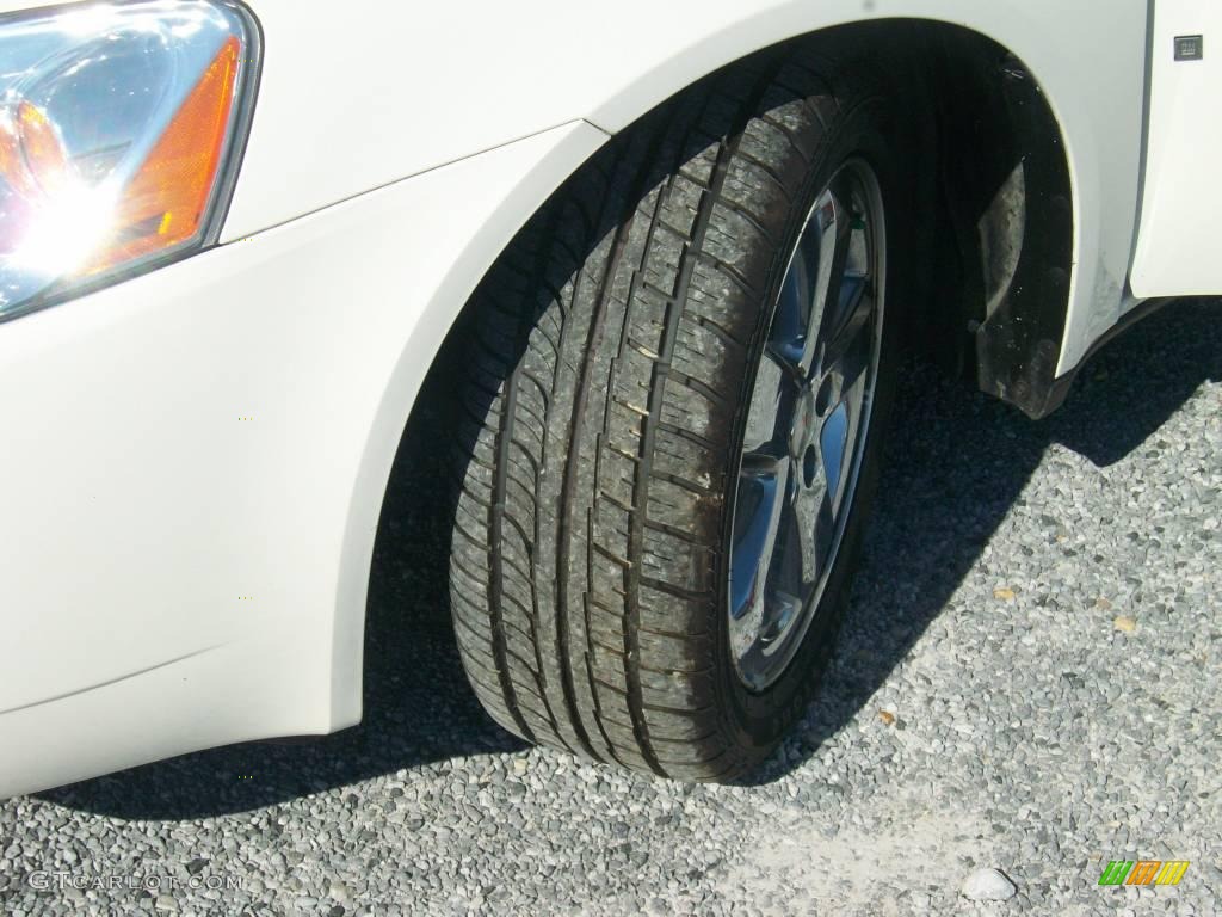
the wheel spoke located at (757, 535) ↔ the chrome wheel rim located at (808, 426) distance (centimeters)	11.7
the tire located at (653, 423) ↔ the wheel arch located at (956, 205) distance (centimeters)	47.1
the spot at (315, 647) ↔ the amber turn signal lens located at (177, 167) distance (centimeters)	37.8
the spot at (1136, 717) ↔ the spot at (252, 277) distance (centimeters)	98.5
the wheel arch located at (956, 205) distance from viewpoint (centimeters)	194.0
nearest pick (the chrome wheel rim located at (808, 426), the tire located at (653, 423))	tire
